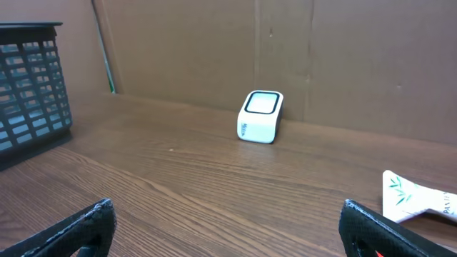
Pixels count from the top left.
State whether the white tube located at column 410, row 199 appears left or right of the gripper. Right.
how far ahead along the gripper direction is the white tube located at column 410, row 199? 16.5 cm.
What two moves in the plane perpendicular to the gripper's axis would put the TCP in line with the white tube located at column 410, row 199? Right: 24.1 cm and down: 14.0 cm.
